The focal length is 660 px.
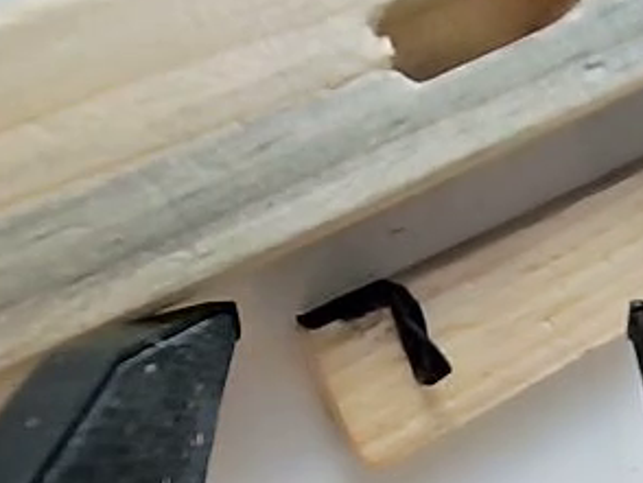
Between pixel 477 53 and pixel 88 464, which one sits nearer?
pixel 88 464

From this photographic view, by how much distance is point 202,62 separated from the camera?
3.43 inches

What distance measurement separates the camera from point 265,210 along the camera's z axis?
0.089 meters

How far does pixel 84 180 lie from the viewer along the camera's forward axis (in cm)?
8.6

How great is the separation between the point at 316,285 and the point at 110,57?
0.040m

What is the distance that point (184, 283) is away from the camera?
89mm

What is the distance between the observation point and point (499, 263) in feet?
0.336

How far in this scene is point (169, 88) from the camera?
0.285 ft

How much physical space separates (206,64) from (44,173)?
22 mm

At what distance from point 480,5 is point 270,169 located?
0.038 m

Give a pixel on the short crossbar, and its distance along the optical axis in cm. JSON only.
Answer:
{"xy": [613, 256], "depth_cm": 10.6}

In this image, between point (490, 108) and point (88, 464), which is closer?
point (88, 464)

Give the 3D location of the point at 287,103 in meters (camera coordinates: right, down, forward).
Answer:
(-0.004, -0.017, 0.089)

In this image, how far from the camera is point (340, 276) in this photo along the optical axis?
104mm

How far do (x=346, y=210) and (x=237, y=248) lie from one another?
0.049ft

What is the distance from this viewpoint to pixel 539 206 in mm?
109

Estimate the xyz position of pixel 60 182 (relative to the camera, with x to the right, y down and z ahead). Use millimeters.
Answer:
(-29, -7, 86)
